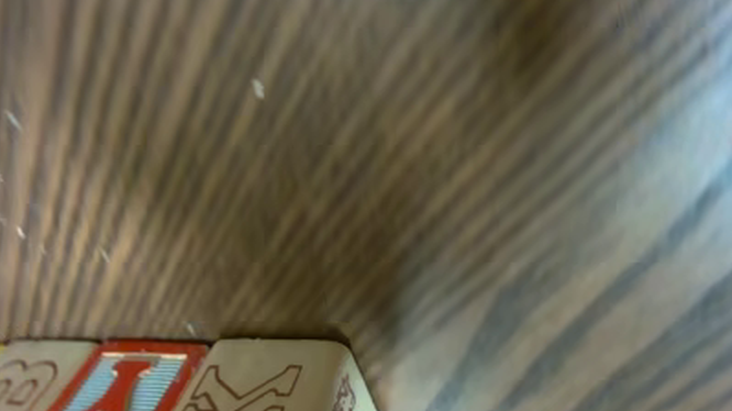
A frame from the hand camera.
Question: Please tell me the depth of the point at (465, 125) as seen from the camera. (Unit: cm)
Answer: 7.8 cm

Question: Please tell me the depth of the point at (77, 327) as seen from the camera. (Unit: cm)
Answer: 13.2 cm

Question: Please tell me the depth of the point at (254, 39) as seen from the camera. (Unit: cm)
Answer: 7.9 cm

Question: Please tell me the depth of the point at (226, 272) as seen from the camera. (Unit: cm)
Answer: 10.8 cm

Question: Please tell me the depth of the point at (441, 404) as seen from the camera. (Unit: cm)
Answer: 11.5 cm

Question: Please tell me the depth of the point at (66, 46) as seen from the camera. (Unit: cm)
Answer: 8.7 cm

